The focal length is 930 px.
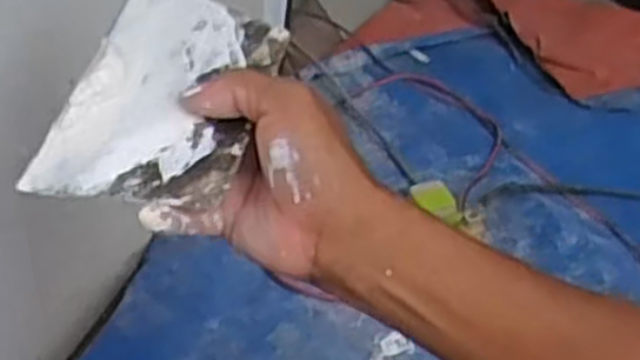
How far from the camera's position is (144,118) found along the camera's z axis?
46.2 centimetres

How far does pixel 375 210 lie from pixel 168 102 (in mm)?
123

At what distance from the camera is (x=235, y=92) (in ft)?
1.451

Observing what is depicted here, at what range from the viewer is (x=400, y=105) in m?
1.212

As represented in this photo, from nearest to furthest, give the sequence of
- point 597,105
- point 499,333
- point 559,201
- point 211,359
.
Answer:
point 499,333, point 211,359, point 559,201, point 597,105

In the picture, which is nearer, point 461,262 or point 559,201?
point 461,262

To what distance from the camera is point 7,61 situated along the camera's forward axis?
56.9 cm

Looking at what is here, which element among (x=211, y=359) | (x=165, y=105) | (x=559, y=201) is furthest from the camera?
(x=559, y=201)

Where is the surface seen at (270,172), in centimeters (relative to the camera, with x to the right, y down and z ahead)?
(-2.3, -0.4, 43.3)

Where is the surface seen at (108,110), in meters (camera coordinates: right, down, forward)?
(-0.105, -0.035, 0.458)

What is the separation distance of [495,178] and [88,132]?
0.742 metres

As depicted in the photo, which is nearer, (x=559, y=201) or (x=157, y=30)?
(x=157, y=30)

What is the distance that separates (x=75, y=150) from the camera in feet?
1.483

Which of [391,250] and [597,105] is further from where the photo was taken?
[597,105]

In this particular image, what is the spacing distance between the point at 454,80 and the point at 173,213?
941mm

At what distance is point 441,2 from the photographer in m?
1.372

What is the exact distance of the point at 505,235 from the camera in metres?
1.042

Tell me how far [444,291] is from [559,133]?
909mm

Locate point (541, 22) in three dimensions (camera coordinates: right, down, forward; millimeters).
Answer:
(318, -226, 1327)

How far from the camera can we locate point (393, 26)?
130.8 cm

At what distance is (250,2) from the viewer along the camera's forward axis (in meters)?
0.973

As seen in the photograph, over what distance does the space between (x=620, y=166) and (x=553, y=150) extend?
10.3 cm

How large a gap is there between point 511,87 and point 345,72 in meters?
0.245
